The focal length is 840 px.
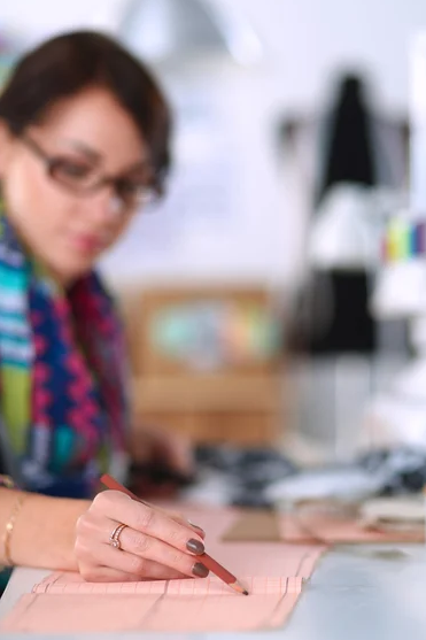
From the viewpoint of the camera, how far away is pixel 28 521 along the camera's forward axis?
0.77 m

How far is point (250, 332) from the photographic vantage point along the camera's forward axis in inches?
141

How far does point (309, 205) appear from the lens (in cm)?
357

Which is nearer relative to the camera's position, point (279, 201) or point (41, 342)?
point (41, 342)

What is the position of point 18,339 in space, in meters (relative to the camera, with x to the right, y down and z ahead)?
(-0.27, 0.03, 1.16)

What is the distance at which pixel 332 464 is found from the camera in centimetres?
144

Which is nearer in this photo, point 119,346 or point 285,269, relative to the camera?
point 119,346

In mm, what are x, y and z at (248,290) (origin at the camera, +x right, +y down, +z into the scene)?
(157, -131, 3676)

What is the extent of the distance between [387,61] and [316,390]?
1.53m

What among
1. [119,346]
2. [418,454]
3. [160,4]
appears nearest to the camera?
[418,454]

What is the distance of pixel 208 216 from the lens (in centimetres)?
398

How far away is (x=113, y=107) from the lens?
3.87 ft

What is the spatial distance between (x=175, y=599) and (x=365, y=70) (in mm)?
3481

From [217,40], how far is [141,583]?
81.8 inches

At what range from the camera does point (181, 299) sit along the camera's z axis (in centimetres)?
369

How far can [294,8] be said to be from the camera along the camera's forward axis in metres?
3.83

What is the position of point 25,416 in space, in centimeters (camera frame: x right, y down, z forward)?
(-26, 13, 116)

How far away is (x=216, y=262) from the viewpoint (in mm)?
3963

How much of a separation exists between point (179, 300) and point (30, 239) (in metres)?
2.46

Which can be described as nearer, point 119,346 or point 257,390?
point 119,346

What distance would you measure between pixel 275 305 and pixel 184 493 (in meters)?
2.57

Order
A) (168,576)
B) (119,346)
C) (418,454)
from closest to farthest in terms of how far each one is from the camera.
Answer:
(168,576) < (418,454) < (119,346)

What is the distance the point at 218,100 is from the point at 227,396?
1433 mm
